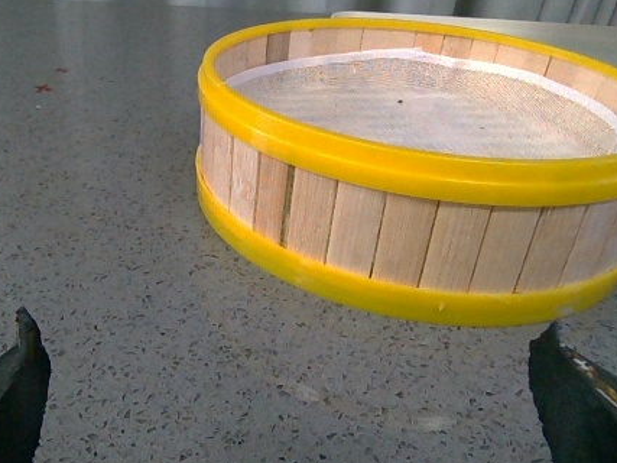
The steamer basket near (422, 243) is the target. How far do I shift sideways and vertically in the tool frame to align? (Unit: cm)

right 5.8; down 3.5

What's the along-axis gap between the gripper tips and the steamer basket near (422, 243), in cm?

9.7

